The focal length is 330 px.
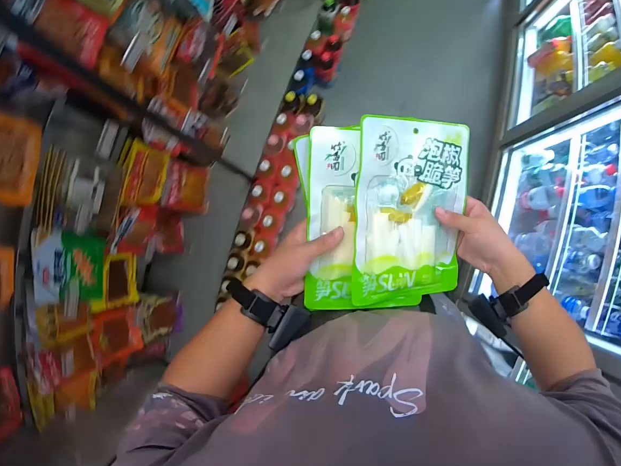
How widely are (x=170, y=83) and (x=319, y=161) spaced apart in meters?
0.716

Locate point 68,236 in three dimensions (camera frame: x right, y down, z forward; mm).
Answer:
(-605, 31, 663)

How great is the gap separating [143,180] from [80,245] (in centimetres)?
30.8

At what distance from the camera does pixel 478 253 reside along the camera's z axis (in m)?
0.402

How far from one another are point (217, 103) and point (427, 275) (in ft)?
3.795

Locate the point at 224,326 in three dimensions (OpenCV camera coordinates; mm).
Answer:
(-109, 118, 396)

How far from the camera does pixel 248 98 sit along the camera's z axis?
128.2cm

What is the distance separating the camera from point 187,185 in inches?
49.63

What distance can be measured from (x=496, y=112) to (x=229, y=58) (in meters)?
1.325

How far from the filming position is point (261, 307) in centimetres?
40.7

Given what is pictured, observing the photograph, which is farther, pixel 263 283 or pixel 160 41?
pixel 160 41

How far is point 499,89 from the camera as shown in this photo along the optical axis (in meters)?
1.396

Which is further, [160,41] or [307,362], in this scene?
[160,41]

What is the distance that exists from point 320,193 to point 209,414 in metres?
0.299

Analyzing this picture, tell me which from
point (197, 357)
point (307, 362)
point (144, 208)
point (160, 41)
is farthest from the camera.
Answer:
point (144, 208)

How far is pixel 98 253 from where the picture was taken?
0.794 metres

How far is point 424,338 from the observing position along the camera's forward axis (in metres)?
0.344

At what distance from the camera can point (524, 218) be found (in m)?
1.197

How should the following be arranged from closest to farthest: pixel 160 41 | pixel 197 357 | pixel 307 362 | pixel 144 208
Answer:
pixel 307 362 < pixel 197 357 < pixel 160 41 < pixel 144 208

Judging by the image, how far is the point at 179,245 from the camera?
1.326 meters

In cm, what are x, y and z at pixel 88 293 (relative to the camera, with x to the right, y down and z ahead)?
(-60.5, 18.1, 74.2)

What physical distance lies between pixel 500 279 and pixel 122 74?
0.877 m
